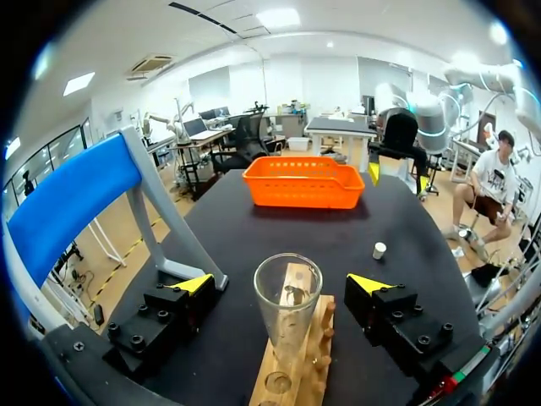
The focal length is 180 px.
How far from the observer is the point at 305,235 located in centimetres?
36.6

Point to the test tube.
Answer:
(287, 309)

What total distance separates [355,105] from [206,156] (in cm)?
406.0

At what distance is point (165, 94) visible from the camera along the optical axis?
12.451ft

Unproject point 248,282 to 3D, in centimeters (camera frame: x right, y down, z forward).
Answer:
(-5.1, 11.9, 28.1)

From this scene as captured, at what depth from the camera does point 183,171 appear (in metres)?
2.522

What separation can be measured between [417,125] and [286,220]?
35.3 centimetres

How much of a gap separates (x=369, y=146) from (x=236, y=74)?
5666 mm

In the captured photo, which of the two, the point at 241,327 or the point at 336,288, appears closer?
the point at 241,327

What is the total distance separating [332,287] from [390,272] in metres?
0.113

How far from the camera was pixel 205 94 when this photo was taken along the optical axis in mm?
4573

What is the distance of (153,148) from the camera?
228.5 cm

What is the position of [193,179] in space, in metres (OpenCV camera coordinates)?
(-1.227, -0.457, 2.346)

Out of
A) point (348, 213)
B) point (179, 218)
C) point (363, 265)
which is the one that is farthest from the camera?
point (348, 213)

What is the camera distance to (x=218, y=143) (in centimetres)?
278.9

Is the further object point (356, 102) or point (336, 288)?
point (356, 102)

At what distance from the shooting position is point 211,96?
4607 millimetres

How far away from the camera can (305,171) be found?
1.705 feet
